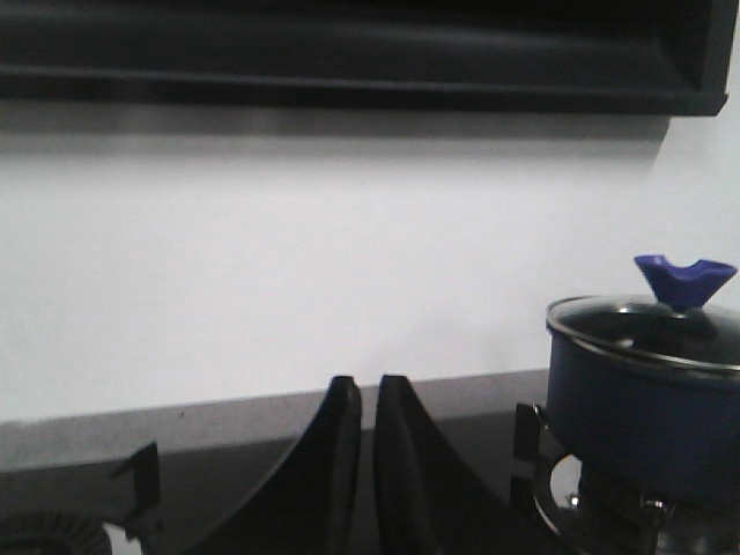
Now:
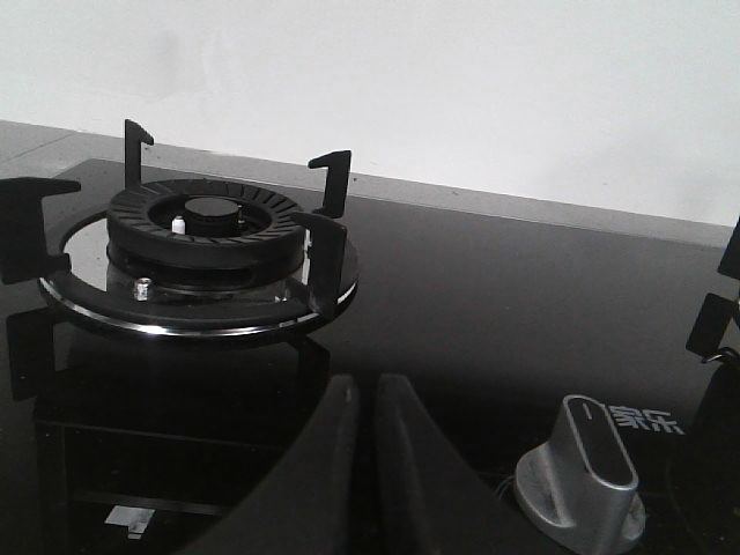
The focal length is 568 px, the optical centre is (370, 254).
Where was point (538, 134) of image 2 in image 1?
[350, 330]
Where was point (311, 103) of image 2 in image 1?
[123, 350]
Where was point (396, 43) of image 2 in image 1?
[199, 280]
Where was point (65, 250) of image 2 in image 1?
out of view
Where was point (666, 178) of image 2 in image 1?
[468, 342]
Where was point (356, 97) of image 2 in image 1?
[169, 335]
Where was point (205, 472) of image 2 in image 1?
out of view
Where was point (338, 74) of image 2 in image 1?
[146, 318]
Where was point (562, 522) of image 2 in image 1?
out of view
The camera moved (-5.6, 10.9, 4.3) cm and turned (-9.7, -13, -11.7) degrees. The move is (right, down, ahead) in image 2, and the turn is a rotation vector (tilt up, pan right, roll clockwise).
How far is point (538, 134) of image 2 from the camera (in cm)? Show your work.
Same point in image 1: (350, 330)
Lens distortion: small
Without the rotation = (350, 330) rotated by (9.7, 13, 11.7) degrees = (474, 242)
Parallax in y = 242 - 134 = 108 px
Pixels from centre = 242 - 254 = -12 px
Depth = (focal length × move down - pixels from centre × move ahead) / parallax = (568 × 10.9 - (-12) × 4.3) / 108 = (6191.2 - (-51.6)) / 108 = 6242.8 / 108 = 57.8 cm
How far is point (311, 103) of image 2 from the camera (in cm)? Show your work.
Same point in image 1: (123, 350)
Lens distortion: small
Without the rotation = (123, 350) rotated by (9.7, 13, 11.7) degrees = (262, 215)
Parallax in y = 215 - 103 = 112 px
Pixels from centre = 215 - 254 = -39 px
Depth = (focal length × move down - pixels from centre × move ahead) / parallax = (568 × 10.9 - (-39) × 4.3) / 112 = (6191.2 - (-167.7)) / 112 = 6358.9 / 112 = 56.8 cm
